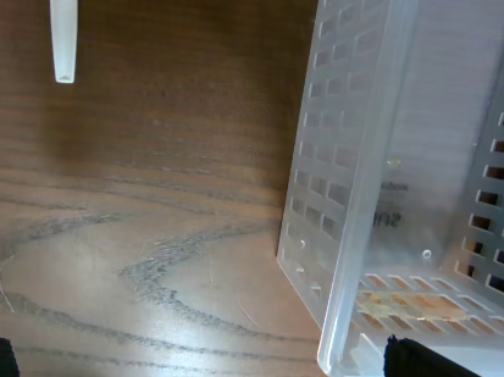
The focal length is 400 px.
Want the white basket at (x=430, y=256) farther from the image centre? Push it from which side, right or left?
Left
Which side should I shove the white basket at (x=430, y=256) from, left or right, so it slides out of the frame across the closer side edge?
Left
